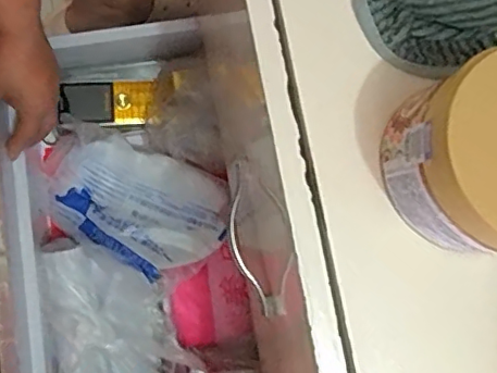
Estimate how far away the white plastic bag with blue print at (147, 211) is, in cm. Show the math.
Opposite edges: (46, 161), (219, 247)
Actual span ~ 18.7 cm
Span in the image = sqrt((219 - 46)**2 + (247 - 161)**2) = 193 px
Focal length ~ 610 px
Depth = focal length * actual span / span in the image = 610 * 18.7 / 193 = 59.1 cm
